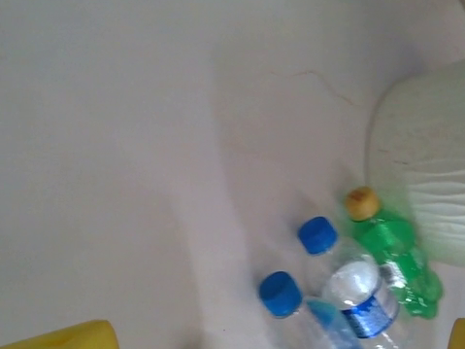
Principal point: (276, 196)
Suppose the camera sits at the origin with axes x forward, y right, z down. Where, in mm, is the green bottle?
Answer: (351, 102, 36)
